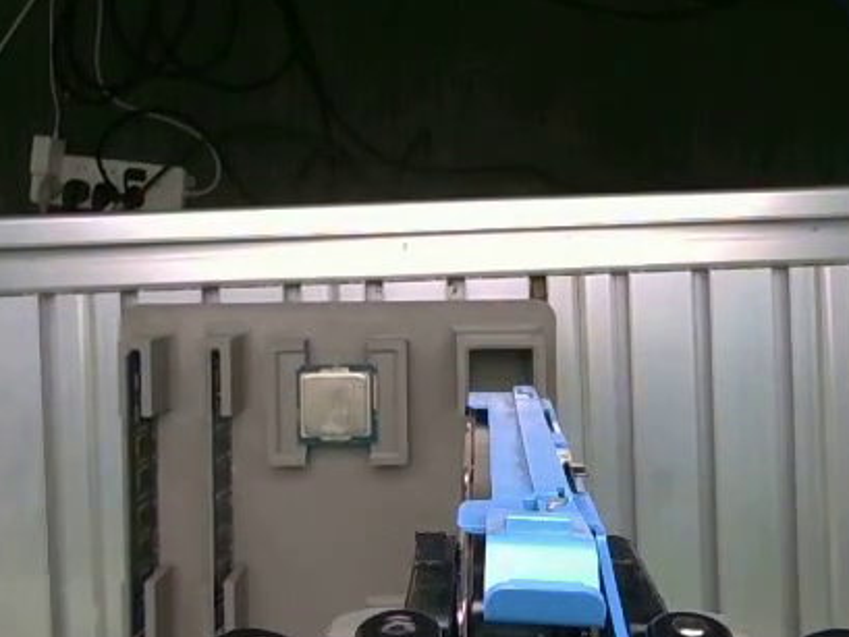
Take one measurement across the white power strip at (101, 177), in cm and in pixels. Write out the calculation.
Physical size ≈ 22.7 cm
Endpoints: (30, 172), (185, 184)
Size in the image = √((185 − 30)² + (184 − 172)²) = 155 px
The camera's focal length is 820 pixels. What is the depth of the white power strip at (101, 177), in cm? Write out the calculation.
Distance from the camera = focal length × physical size ÷ size in the image = 820 × 22.7 ÷ 155 = 120.1 cm
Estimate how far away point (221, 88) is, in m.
1.216
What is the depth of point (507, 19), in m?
1.222
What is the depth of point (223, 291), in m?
0.394
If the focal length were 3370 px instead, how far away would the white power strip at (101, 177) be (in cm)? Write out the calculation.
Distance from the camera = focal length × physical size ÷ size in the image = 3370 × 22.7 ÷ 155 = 493.5 cm
